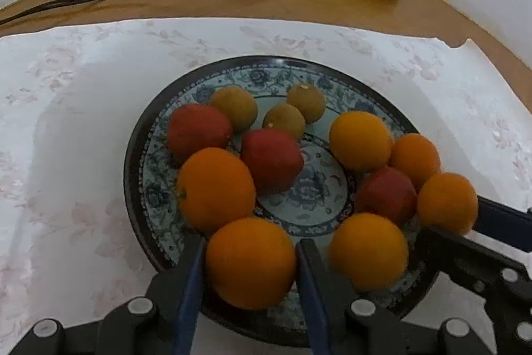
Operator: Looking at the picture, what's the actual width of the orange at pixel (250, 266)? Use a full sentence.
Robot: From the image, the width of the orange at pixel (250, 266) is estimated at 3.1cm.
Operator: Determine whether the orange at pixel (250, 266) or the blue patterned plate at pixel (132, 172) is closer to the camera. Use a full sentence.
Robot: Measured from the camera, the closer of the orange at pixel (250, 266) and the blue patterned plate at pixel (132, 172) is the orange.
